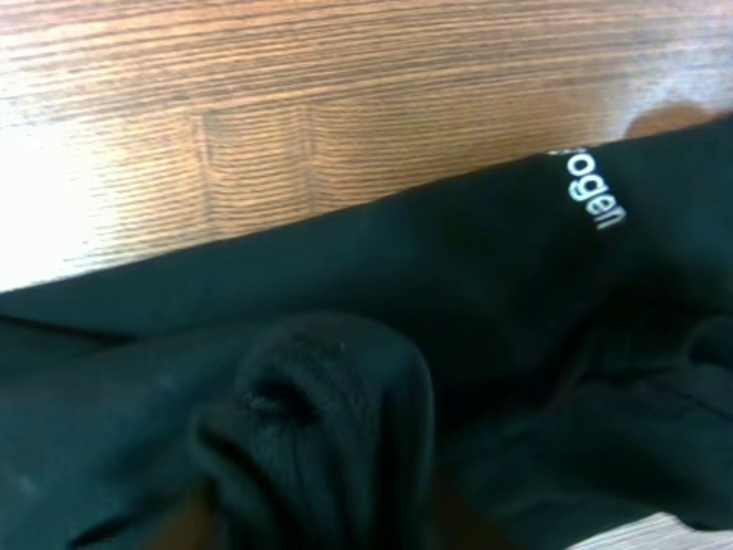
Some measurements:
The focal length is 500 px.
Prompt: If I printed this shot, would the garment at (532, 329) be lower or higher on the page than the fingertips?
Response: higher

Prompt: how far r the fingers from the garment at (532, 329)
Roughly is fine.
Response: 12 centimeters

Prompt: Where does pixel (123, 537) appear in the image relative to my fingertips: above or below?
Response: below

